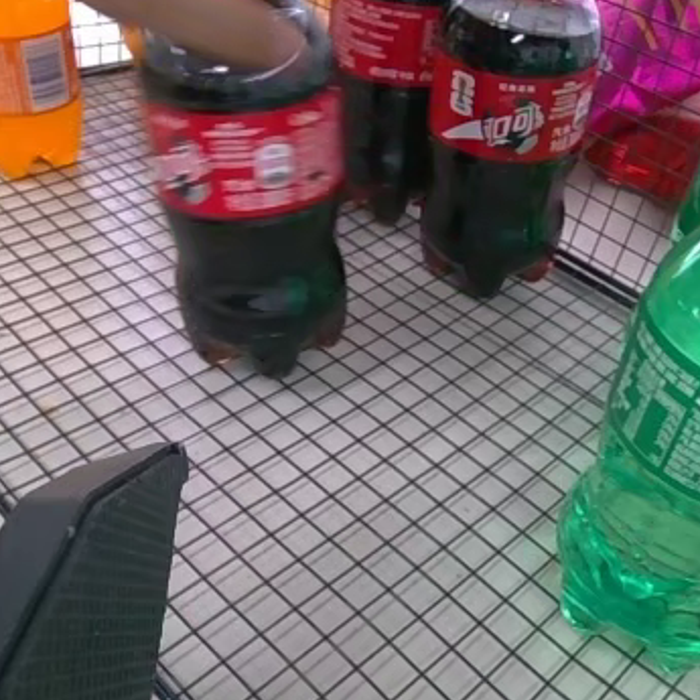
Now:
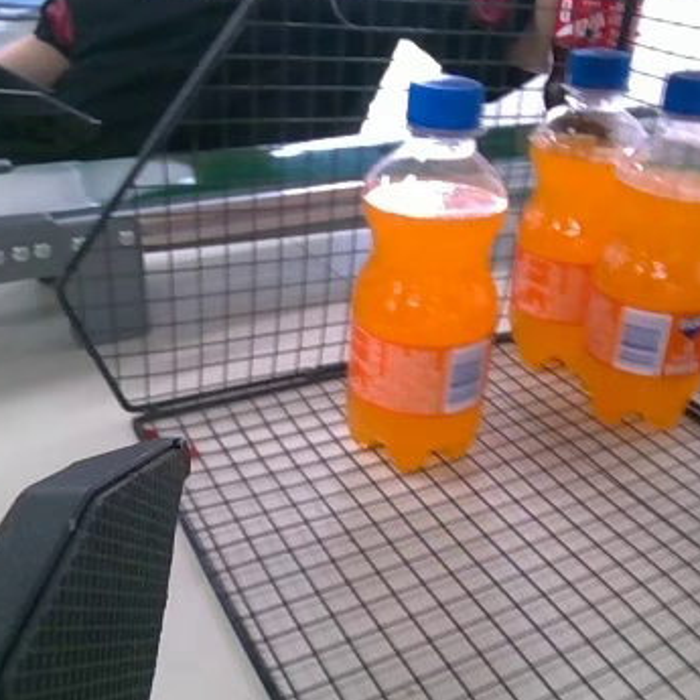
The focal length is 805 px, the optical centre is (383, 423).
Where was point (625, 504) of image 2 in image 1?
hidden
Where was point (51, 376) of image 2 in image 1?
out of view
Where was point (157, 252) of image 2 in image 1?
out of view
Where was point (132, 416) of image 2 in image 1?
out of view
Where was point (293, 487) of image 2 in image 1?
out of view
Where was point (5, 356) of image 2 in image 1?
out of view
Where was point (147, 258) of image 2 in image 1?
out of view
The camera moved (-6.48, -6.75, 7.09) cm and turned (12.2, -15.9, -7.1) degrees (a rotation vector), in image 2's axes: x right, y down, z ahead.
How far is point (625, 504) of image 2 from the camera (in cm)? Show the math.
Same point in image 1: hidden, so can't triangulate
Depth ≈ 36.1 cm
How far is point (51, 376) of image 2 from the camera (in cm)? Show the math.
Same point in image 1: out of view, so can't triangulate
Depth ≈ 43.2 cm
